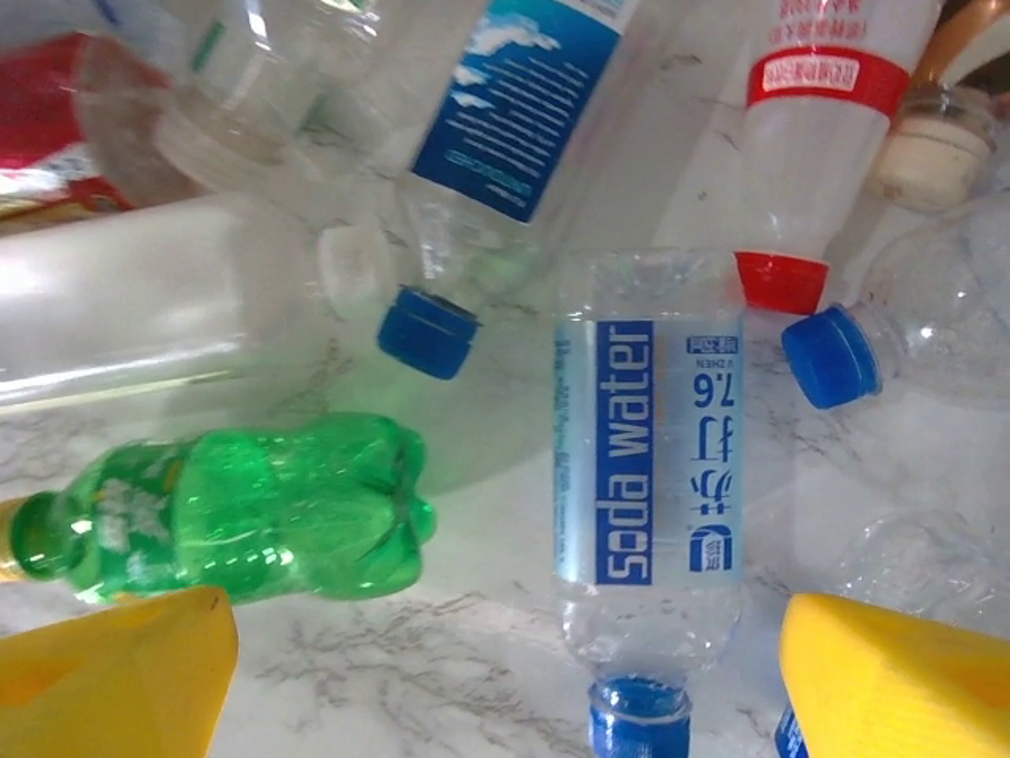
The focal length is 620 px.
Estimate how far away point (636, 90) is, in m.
0.228
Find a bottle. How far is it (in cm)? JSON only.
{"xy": [650, 343], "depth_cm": 17.4}
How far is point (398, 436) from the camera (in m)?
0.205
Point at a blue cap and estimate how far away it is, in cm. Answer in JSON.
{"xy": [426, 332], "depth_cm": 20.1}
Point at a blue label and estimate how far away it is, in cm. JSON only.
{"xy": [531, 67], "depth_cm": 17.8}
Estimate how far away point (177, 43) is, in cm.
22.3
